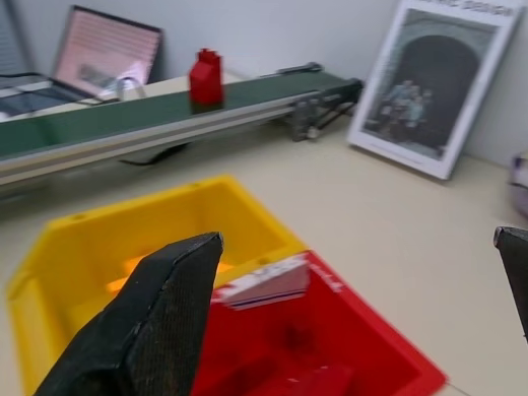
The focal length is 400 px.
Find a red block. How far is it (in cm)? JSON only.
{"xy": [206, 87], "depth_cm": 50.7}
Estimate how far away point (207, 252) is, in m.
0.09
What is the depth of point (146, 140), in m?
0.44
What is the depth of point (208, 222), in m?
0.35
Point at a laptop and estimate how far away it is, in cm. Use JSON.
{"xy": [105, 49], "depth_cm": 109.3}
